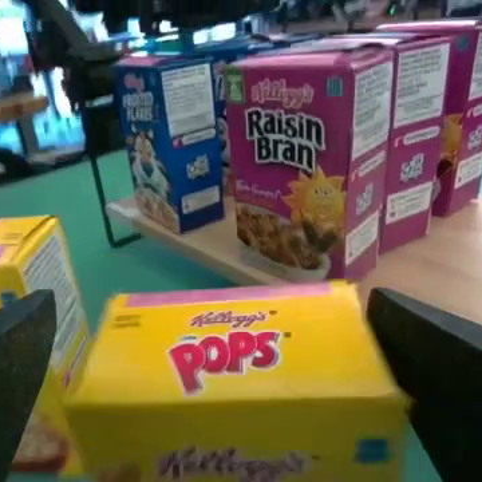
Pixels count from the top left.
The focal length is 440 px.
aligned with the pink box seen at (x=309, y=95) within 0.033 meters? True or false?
false
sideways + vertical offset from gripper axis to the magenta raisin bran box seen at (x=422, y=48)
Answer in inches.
right by 4.3 inches / up by 2.8 inches
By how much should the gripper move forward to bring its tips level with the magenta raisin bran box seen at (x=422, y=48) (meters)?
0.140 meters
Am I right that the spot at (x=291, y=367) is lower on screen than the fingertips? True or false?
true
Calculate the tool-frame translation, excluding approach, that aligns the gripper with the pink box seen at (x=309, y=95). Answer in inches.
right by 1.8 inches / up by 1.9 inches
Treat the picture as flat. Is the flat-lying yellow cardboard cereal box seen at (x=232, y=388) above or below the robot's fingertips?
below
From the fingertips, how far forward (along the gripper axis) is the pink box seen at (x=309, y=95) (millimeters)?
111 millimeters
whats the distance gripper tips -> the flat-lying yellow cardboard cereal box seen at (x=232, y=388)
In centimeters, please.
2.6 centimeters
